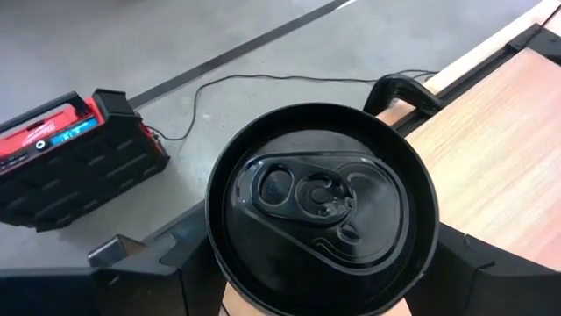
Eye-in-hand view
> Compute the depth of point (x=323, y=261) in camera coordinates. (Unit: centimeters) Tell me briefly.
The range from the camera to point (x=323, y=261) is 7.0cm.
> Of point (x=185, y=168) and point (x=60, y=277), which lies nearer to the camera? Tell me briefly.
Between point (x=185, y=168) and point (x=60, y=277), the one closer to the camera is point (x=60, y=277).
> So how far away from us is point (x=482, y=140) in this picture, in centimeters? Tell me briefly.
The distance between the lens and point (x=482, y=140) is 26.5cm.
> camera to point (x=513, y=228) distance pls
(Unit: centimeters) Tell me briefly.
The camera sees point (x=513, y=228) at a depth of 22.7cm.
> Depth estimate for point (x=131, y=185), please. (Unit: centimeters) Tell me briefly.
Point (x=131, y=185) sits 119.4cm from the camera.
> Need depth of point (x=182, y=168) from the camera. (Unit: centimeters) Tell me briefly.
Relative to the camera, point (x=182, y=168) sits at a depth of 125.1cm.
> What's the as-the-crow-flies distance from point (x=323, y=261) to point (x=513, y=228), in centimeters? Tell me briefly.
distance from point (x=323, y=261) to point (x=513, y=228) is roughly 23.8cm
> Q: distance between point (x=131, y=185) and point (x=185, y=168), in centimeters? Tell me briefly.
The 3D distance between point (x=131, y=185) and point (x=185, y=168) comes to 22.8cm.
